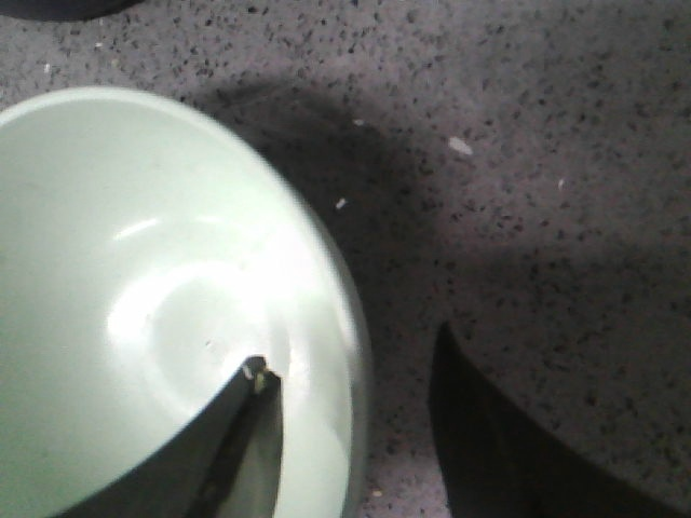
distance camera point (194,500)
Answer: around 65mm
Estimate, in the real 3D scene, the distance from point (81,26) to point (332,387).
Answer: around 147mm
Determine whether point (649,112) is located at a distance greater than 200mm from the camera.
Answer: nope
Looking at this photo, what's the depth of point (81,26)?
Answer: around 181mm
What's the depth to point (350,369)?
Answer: around 101mm
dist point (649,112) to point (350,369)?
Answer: around 94mm
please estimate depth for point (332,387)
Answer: around 150mm
